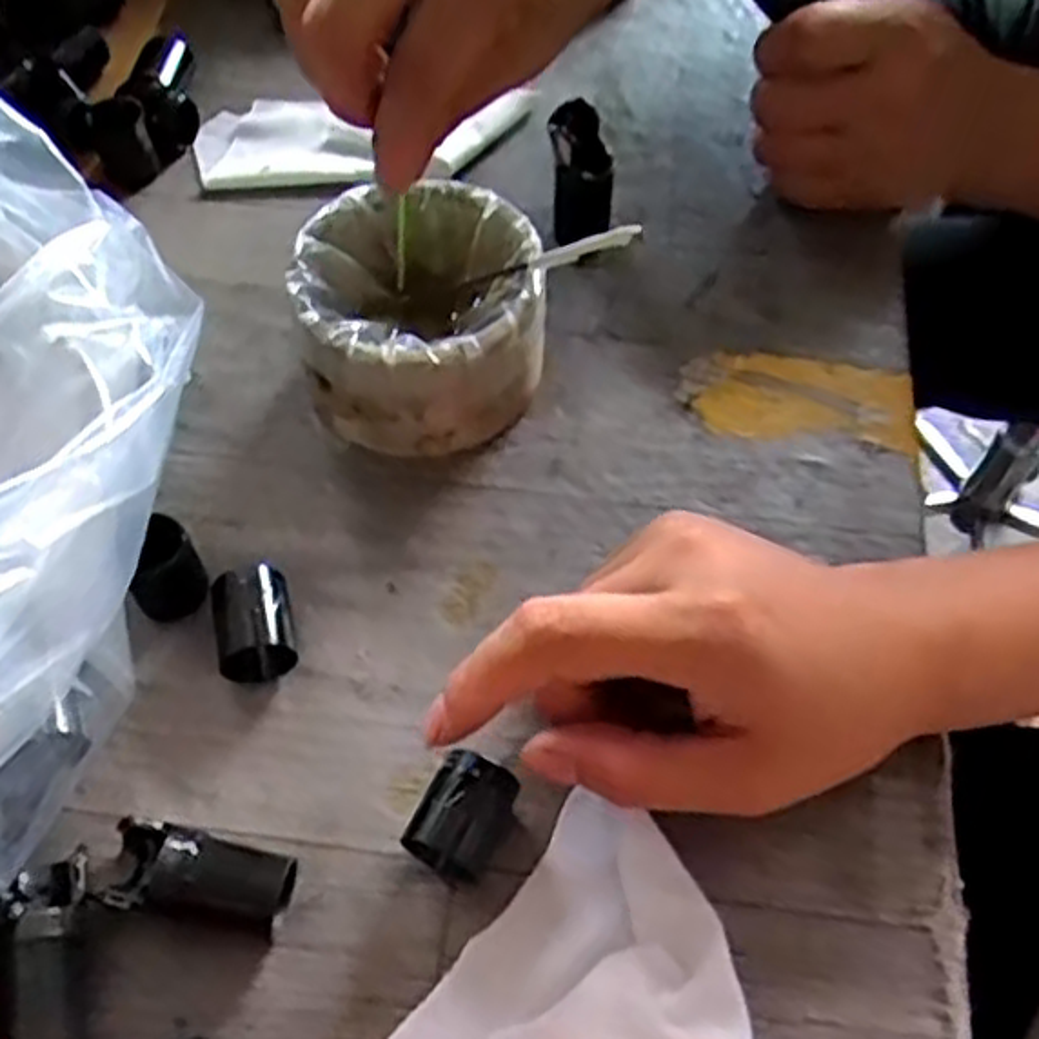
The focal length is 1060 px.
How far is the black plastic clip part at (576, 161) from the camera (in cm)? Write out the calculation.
Edges: (577, 97), (586, 236)
Actual size ≈ 5.3 cm
Size in pixels = √((586 − 577)² + (236 − 97)²) = 139 px
Depth = focal length × actual size ÷ size in pixels = 1060 × 5.3 ÷ 139 = 40.4 cm
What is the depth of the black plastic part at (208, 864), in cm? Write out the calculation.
Edges: (121, 854), (296, 880)
Actual size ≈ 4.7 cm
Size in pixels = √((296 − 121)² + (880 − 854)²) = 177 px
Depth = focal length × actual size ÷ size in pixels = 1060 × 4.7 ÷ 177 = 28.1 cm
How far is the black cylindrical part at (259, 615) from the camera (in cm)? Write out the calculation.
Edges: (250, 566), (265, 683)
Actual size ≈ 3.6 cm
Size in pixels = √((265 − 250)² + (683 − 566)²) = 118 px
Depth = focal length × actual size ÷ size in pixels = 1060 × 3.6 ÷ 118 = 32.3 cm
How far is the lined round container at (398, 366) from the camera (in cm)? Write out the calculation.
Edges: (423, 180), (423, 457)
Actual size ≈ 9.5 cm
Size in pixels = 457 − 180 = 277 px
Depth = focal length × actual size ÷ size in pixels = 1060 × 9.5 ÷ 277 = 36.4 cm
